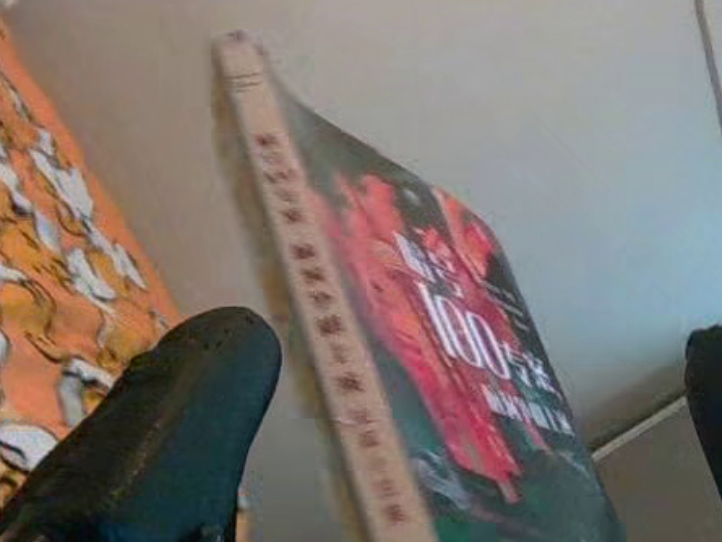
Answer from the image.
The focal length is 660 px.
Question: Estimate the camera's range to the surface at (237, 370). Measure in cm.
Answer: About 8.6 cm from the camera.

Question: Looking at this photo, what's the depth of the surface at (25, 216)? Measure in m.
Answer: 0.801 m, roughly.

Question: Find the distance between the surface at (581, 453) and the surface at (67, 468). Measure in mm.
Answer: Estimated: 195 mm.

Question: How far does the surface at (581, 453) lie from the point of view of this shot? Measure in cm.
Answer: Approximately 22.3 cm.

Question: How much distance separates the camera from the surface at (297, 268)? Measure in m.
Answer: The depth is 0.133 m.

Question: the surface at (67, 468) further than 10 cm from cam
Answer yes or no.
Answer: No.

